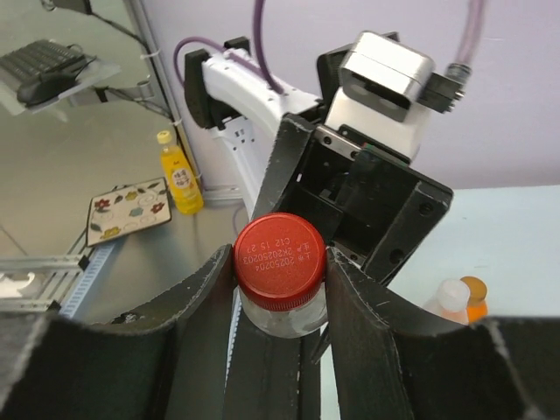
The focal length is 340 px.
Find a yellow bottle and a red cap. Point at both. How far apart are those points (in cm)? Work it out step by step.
Yellow bottle: at (181, 181), depth ≈ 82.1 cm
Red cap: at (278, 251), depth ≈ 13.8 cm
Difference across the image ≈ 25.9 cm
Depth difference = 82.1 - 13.8 = 68.3 cm
Distance = √(difference across the image² + depth difference²) = √(25.9² + 68.3²) = 73.0 cm
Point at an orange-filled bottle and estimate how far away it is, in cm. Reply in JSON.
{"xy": [477, 310], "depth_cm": 49.6}
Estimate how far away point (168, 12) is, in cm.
67.3
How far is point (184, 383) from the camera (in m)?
0.07
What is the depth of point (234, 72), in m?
0.42
